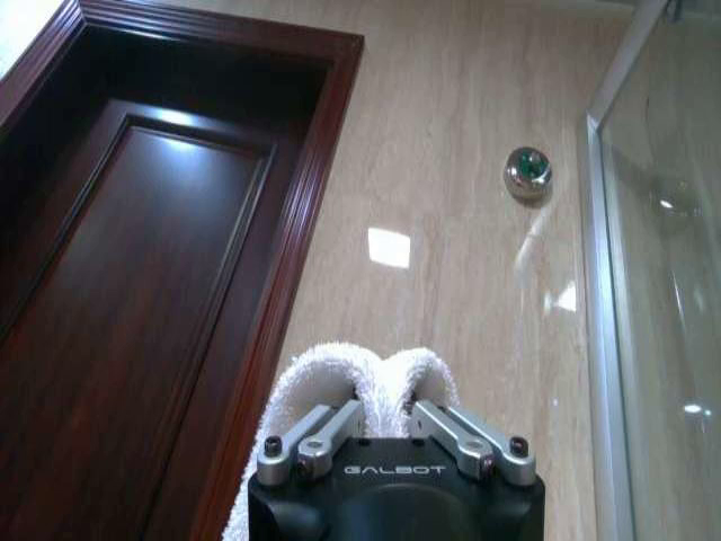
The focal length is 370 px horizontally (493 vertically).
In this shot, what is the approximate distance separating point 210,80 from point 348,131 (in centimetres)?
42.8

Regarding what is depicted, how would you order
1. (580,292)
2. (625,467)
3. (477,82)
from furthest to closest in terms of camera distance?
(477,82) → (580,292) → (625,467)

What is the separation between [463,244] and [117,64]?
3.196 ft

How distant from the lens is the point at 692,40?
52.4 centimetres

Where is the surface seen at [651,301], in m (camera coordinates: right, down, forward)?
(0.458, 0.030, 0.583)

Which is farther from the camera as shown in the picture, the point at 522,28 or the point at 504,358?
the point at 522,28

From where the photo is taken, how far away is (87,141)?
2.981 ft

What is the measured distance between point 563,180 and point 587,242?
0.380 ft

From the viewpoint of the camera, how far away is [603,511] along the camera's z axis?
47.5cm

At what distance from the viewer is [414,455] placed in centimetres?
13.8

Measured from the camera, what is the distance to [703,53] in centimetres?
50.6

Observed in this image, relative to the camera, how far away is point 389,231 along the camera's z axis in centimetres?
66.9

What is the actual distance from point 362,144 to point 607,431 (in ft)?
1.828

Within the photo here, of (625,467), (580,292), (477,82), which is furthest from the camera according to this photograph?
(477,82)

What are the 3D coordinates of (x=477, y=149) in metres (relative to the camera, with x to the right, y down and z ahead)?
(0.225, -0.193, 0.739)

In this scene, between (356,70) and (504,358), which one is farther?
(356,70)

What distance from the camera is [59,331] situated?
704 mm

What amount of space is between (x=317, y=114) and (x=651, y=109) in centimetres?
60.7

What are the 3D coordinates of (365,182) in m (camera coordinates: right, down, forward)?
(-0.001, -0.138, 0.715)

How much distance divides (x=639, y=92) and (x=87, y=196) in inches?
44.95

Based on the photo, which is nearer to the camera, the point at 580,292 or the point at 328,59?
the point at 580,292

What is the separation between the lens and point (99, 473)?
1.988 feet

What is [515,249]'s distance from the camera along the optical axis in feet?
2.125
